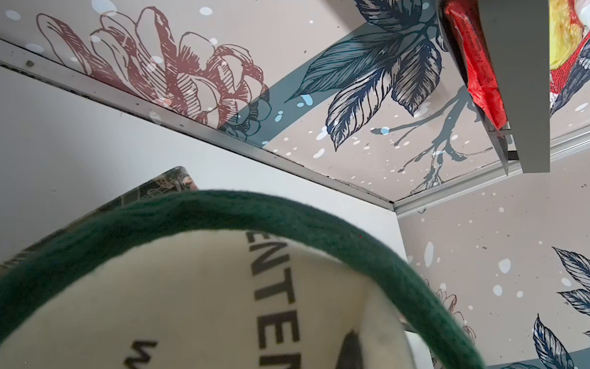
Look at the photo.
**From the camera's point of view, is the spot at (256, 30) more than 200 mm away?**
yes

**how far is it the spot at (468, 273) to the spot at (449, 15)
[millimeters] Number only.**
821

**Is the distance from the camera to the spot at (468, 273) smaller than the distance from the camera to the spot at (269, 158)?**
no

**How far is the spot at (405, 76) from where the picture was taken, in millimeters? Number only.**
476

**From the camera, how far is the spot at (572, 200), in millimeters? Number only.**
697

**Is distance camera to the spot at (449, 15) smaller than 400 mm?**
yes

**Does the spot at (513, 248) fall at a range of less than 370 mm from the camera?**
no

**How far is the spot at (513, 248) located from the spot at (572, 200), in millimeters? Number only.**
179

